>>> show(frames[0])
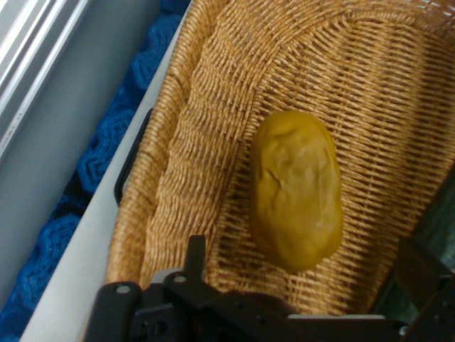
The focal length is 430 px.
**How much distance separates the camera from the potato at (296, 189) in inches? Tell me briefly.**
It's 9.1 inches away.

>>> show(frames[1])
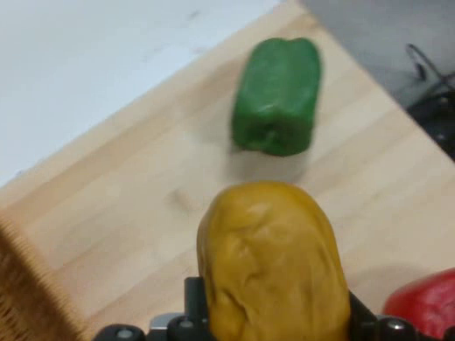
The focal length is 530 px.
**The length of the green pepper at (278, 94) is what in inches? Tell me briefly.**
I'd say 3.4 inches.

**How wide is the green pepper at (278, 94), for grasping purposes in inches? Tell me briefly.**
My estimate is 2.3 inches.

